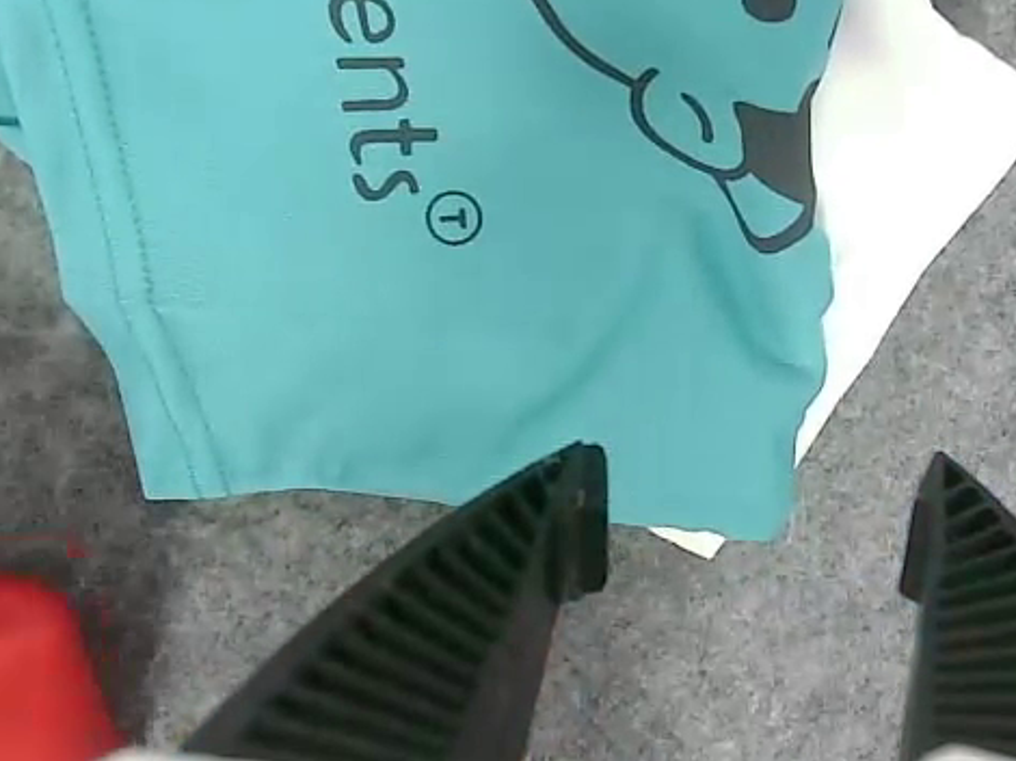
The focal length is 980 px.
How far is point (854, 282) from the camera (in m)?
0.214
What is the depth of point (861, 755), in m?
0.276
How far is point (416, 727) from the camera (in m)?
0.085
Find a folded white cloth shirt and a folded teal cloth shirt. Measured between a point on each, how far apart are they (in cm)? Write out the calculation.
Folded white cloth shirt: pixel (915, 122), depth ≈ 20.5 cm
Folded teal cloth shirt: pixel (442, 165), depth ≈ 20.3 cm
Gap across the image ≈ 9.9 cm
Depth gap = 20.5 − 20.3 = 0.2 cm
Straight-line distance = √(gap across the image² + depth gap²) = √(9.9² + 0.2²) = 9.9 cm
